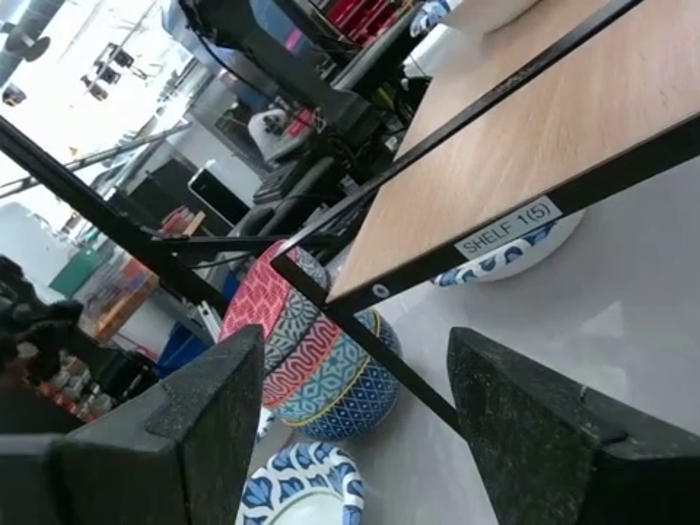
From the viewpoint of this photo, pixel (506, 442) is 8.2 centimetres away.
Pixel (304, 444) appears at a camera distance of 38.8 centimetres.
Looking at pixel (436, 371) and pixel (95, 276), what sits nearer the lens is pixel (436, 371).
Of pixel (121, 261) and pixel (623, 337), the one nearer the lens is pixel (623, 337).
